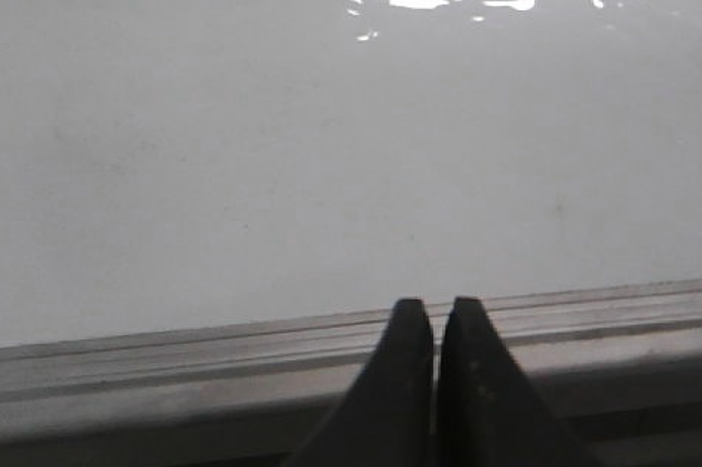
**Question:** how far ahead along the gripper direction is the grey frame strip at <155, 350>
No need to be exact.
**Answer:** 0.03 meters.

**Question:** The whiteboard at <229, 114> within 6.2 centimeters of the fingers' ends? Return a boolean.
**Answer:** False

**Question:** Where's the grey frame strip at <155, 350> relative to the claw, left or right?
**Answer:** Left.

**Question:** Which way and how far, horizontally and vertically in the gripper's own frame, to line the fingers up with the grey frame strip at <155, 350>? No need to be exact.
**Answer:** Left: 0.06 meters, then down: 0.02 meters.

